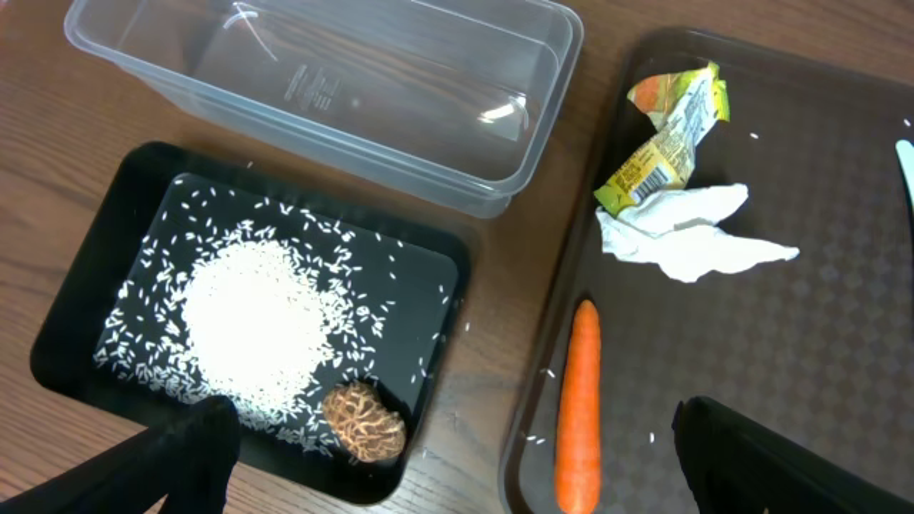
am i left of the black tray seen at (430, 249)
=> No.
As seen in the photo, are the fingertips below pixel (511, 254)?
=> Yes.
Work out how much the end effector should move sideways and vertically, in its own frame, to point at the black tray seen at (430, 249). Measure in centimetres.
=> 2.3 cm to the left, then 7.9 cm down.
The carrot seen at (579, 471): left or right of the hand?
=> Right.
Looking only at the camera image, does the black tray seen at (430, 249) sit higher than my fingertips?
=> Yes.
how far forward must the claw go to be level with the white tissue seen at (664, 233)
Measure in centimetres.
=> 23.0 cm.
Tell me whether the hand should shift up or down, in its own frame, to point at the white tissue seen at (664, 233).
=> Down.
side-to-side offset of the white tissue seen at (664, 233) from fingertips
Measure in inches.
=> 5.7 in to the right.
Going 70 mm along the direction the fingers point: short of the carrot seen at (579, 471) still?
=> Yes.
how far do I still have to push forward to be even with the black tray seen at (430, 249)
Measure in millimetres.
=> 253 mm.
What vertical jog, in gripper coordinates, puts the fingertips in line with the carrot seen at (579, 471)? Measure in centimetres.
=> 18.4 cm down.
